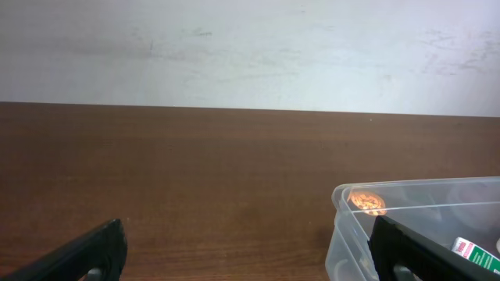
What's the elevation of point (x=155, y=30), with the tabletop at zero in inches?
7 inches
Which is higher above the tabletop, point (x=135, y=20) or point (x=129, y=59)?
point (x=135, y=20)
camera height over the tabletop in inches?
10 inches
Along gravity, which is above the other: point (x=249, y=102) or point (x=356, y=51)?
point (x=356, y=51)
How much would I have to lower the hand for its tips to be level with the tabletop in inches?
7 inches
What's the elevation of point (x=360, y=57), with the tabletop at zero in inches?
5 inches
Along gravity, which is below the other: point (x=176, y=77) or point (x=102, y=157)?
point (x=102, y=157)
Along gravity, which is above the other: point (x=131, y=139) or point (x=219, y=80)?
point (x=219, y=80)
